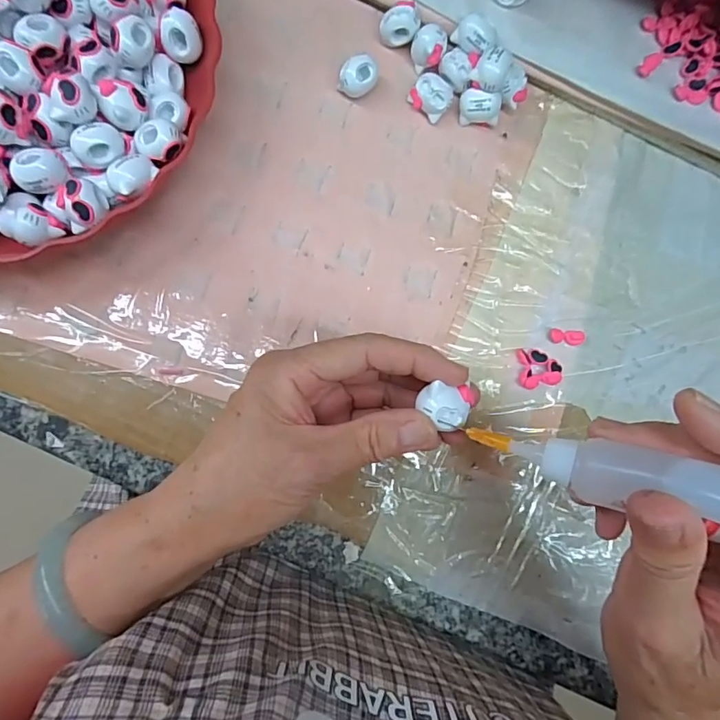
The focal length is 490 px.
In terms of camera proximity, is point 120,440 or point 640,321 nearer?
point 120,440

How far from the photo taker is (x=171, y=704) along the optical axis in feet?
0.559

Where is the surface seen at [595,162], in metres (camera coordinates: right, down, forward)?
(0.161, -0.135, 0.332)

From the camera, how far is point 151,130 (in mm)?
263

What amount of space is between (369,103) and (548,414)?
0.234m

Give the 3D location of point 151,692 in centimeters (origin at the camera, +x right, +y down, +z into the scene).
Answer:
(-7.4, 11.8, 17.3)

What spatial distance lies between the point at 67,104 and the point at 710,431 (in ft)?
1.026

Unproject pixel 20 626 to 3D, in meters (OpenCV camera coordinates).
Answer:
(-0.139, 0.109, 0.200)

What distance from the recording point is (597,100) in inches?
12.83

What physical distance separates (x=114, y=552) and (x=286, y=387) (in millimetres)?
98

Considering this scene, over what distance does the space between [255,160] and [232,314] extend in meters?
0.101

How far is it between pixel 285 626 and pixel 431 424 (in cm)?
12.4

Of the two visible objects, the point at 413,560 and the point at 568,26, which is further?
the point at 568,26

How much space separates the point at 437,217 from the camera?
31.7 cm

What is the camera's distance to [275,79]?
12.45 inches

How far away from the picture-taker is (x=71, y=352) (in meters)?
0.278

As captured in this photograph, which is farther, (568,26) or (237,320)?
(568,26)

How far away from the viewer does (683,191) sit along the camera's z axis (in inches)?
13.41

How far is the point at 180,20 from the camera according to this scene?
0.895 ft

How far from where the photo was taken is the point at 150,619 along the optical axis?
0.205m

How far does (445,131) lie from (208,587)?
307mm
